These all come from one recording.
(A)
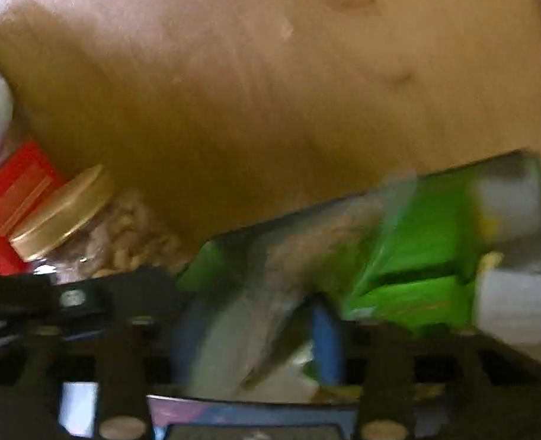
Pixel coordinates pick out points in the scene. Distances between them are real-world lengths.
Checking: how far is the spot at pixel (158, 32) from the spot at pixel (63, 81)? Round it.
about 12 centimetres
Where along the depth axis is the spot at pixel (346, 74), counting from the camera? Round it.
about 27 centimetres
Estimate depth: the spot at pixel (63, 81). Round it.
about 35 centimetres
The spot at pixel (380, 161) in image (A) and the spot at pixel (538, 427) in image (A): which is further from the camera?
the spot at pixel (380, 161) in image (A)
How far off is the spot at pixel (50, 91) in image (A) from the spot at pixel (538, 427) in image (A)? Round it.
about 42 centimetres
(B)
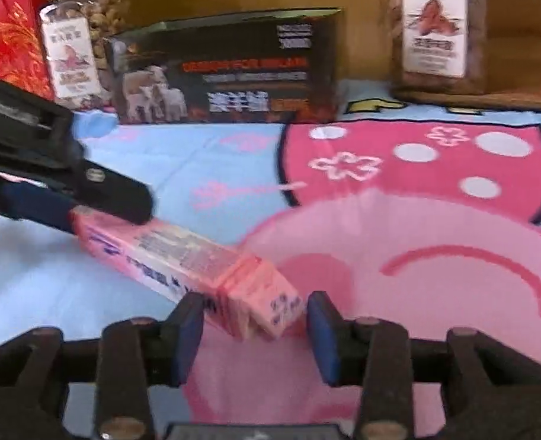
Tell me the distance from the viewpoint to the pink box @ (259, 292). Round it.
about 13 centimetres
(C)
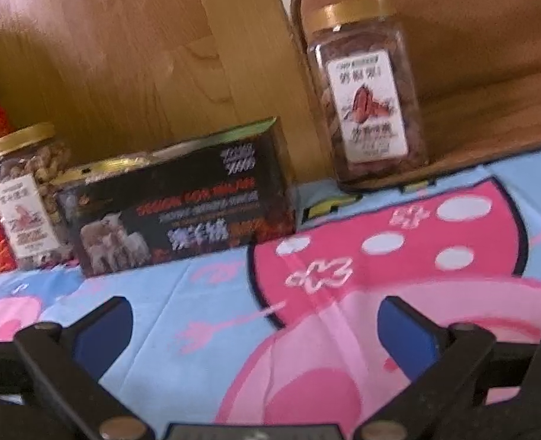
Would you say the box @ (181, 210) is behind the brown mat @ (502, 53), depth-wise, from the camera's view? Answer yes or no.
no
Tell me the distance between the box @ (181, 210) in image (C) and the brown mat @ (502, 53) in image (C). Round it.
about 40 centimetres
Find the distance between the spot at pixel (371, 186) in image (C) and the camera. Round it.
about 39 centimetres
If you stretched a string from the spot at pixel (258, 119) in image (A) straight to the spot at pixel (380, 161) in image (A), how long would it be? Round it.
about 9 centimetres
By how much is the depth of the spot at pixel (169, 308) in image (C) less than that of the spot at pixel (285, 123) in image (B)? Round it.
6 centimetres
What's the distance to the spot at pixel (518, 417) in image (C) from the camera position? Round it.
about 6 centimetres
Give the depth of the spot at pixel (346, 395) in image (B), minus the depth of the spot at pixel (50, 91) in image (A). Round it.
-22 centimetres
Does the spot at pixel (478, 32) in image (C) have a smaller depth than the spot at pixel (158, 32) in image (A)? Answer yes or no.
no
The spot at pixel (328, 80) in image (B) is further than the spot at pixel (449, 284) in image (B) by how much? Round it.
about 15 centimetres
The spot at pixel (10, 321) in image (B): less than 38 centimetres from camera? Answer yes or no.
yes
